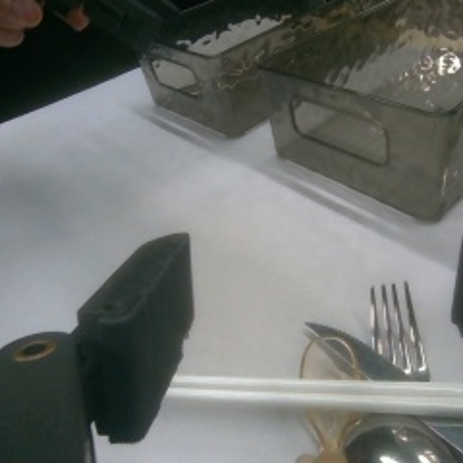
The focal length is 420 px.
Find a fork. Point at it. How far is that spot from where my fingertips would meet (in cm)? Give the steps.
Where the fingertips would meet: pixel (318, 256), depth ≈ 11.2 cm
Fork: pixel (394, 342), depth ≈ 20.7 cm
Forward = object depth - fingertip depth = 20.7 - 11.2 = 9.5 cm
Right of the fingertips ≈ 4.5 cm
Down from the fingertips ≈ 4.8 cm
Distance = sqrt(forward^2 + right^2 + down^2) = sqrt(9.5^2 + 4.5^2 + 4.8^2) = 11.6 cm
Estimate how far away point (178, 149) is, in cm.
38.4
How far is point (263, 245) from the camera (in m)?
0.273
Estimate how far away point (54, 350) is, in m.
0.064
